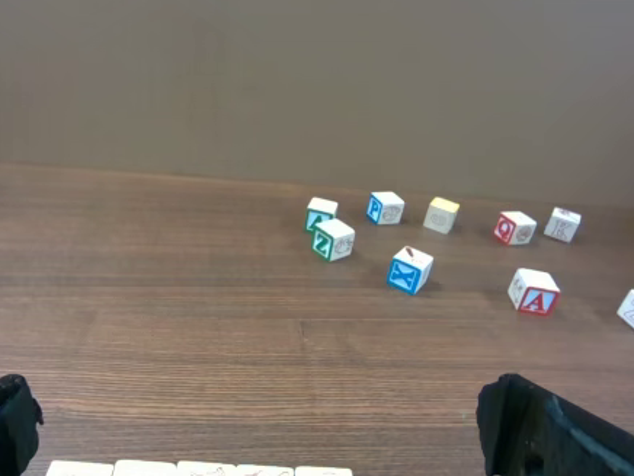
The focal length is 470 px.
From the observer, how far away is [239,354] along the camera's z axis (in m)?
0.34

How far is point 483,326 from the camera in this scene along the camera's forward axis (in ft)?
1.41

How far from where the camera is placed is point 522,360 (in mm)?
398

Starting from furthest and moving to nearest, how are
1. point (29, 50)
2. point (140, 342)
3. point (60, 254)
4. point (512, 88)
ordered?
point (512, 88), point (29, 50), point (60, 254), point (140, 342)

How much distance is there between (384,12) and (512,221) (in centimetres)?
28.0

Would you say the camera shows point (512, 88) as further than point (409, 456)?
Yes

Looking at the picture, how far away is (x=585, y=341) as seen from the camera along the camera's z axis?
1.430ft

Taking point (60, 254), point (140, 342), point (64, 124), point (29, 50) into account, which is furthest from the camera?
point (64, 124)

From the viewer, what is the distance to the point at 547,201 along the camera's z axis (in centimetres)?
71.6

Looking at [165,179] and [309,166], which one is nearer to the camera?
[165,179]

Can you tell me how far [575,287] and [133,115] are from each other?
528 mm

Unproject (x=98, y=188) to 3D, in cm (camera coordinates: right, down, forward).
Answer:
(-25.8, -5.8, 53.0)

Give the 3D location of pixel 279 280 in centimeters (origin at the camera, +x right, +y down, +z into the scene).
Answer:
(-3.5, 3.9, 43.6)

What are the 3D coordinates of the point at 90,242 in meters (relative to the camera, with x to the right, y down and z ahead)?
(-0.218, 0.004, 0.433)

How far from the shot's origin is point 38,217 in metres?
0.46

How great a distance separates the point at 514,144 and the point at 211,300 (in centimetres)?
47.4

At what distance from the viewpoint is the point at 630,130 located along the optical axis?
675 millimetres

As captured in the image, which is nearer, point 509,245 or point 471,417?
point 471,417

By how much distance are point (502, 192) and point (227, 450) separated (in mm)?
557

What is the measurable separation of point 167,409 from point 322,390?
10.5 centimetres

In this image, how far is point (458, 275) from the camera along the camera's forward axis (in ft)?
1.63

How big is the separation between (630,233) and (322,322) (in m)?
0.50

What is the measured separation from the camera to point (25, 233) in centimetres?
42.6
